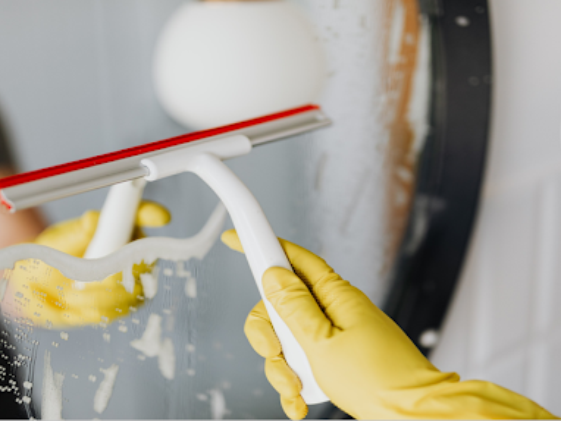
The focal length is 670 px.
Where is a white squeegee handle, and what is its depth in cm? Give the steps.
Position in the image: (244, 226)
Edge pixels: (200, 144), (326, 399)
Size in the image = sqrt((326 - 200)**2 + (399 - 144)**2) = 284 px
Real size ~ 19.0 cm
Distance from the camera = focal length * real size / size in the image = 670 * 19.0 / 284 = 44.8 cm
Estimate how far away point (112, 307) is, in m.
0.514
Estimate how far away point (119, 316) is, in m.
0.520
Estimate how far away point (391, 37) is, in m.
0.640
